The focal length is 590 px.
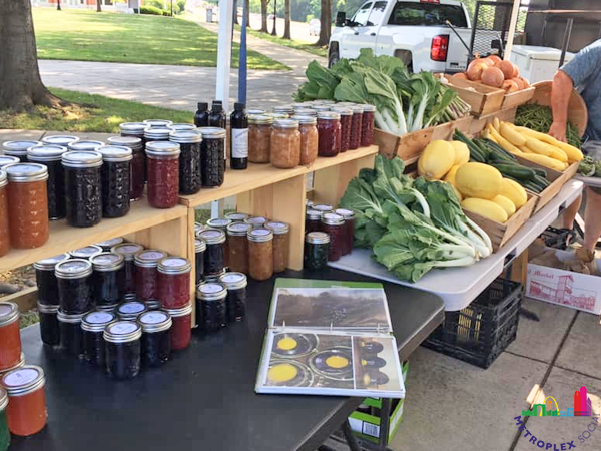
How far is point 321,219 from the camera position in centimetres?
280

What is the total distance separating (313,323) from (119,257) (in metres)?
0.73

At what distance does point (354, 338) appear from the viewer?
6.77 ft

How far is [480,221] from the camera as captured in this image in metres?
3.00

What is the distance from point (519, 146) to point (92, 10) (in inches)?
2244

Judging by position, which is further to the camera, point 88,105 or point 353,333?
point 88,105

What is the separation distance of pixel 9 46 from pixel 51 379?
26.8ft

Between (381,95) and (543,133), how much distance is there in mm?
2215

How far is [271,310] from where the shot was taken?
225 centimetres

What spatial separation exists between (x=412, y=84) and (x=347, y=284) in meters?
1.39

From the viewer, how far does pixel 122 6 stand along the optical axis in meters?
60.2

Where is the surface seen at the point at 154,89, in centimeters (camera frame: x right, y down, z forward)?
(-321, -299, 1292)

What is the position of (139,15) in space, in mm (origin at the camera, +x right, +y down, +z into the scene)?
(-13382, -17467, 48844)

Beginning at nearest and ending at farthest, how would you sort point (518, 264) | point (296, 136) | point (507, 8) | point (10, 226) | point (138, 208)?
1. point (10, 226)
2. point (138, 208)
3. point (296, 136)
4. point (518, 264)
5. point (507, 8)

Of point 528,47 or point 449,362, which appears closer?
point 449,362

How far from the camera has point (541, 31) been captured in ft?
42.2

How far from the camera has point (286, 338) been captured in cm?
204

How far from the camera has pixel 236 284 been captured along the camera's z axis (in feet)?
7.07

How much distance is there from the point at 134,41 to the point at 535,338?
2466 centimetres

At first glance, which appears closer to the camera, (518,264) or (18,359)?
(18,359)

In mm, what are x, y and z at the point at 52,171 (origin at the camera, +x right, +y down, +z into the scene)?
(-673, -145, 1593)

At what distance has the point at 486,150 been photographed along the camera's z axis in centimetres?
381

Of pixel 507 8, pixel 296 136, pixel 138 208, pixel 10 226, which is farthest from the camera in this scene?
pixel 507 8
